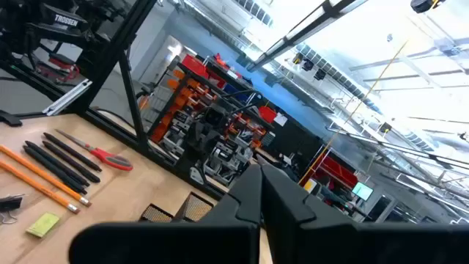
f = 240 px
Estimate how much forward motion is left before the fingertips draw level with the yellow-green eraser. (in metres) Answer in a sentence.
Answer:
It's 0.157 m.
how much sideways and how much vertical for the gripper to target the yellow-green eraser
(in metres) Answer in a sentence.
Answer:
Shift 0.269 m to the left and 0.171 m down.
